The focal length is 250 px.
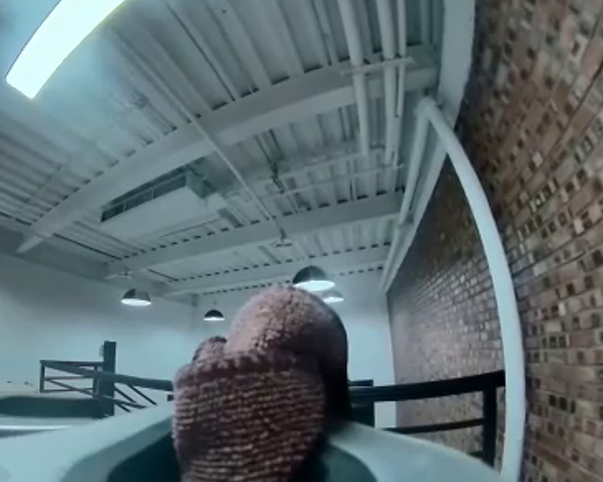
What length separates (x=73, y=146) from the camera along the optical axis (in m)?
1.671

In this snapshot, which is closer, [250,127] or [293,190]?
[250,127]

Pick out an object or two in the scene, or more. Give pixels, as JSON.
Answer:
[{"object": "cloth", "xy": [248, 421]}]

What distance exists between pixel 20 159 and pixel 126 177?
1.295 metres

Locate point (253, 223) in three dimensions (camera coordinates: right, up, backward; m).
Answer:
(-0.677, 0.258, -3.595)

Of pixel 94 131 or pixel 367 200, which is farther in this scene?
pixel 367 200

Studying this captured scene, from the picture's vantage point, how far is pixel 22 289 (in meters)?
2.368

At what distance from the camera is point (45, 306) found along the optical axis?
8.861ft

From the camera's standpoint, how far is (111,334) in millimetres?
3848

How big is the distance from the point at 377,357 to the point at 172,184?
5.731 m

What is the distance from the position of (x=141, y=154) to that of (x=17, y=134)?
1244 mm

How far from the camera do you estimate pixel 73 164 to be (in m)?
1.845

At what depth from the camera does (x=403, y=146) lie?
7.327 ft

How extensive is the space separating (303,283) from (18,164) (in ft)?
11.141

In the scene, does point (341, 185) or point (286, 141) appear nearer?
point (286, 141)

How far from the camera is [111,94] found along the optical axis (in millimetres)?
1426

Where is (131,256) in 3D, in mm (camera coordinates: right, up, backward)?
(-3152, -227, -3972)

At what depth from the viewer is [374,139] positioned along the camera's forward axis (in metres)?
2.238
